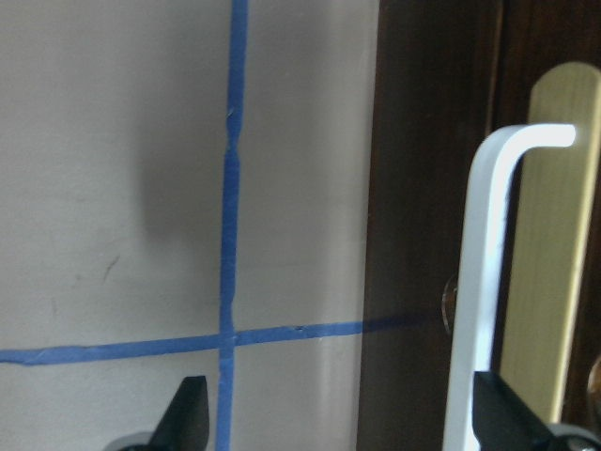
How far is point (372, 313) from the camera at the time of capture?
1.020 feet

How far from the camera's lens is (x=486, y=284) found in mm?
153

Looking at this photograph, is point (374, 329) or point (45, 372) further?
point (374, 329)

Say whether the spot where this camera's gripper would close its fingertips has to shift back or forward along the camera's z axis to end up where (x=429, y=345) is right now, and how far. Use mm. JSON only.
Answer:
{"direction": "forward", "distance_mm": 81}

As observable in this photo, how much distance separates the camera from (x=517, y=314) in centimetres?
17.1

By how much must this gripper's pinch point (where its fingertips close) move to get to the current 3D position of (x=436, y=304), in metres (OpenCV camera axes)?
(0.059, -0.016, 0.074)

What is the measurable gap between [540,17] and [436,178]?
0.09 meters

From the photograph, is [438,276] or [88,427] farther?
[88,427]

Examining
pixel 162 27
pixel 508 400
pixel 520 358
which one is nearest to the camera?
pixel 508 400

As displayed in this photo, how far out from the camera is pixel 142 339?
0.28 metres

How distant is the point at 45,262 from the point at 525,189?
252 millimetres

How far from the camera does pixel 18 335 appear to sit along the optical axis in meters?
0.25

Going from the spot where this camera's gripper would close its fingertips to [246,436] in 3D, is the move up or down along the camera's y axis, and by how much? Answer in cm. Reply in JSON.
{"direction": "down", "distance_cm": 9.2}

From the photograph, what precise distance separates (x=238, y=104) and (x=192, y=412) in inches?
7.72

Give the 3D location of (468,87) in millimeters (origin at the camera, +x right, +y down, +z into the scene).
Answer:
(76, -65, 202)

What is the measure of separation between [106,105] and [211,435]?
226mm

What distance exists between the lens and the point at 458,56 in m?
0.21

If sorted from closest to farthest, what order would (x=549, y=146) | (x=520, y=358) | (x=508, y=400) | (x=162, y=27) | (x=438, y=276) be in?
(x=508, y=400) < (x=549, y=146) < (x=520, y=358) < (x=438, y=276) < (x=162, y=27)

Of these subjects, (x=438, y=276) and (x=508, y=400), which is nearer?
(x=508, y=400)

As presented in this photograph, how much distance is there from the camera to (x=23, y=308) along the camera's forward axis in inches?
9.94

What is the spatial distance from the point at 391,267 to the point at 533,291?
12.1cm

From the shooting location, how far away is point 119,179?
258 mm

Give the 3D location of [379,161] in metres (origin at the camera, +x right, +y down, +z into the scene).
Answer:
(0.052, -0.044, 0.292)

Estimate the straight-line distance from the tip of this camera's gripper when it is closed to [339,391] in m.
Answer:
0.18

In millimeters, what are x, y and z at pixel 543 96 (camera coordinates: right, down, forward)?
(88, -48, 160)

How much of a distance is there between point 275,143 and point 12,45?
15.3 cm

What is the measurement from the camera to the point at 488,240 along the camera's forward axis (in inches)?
5.89
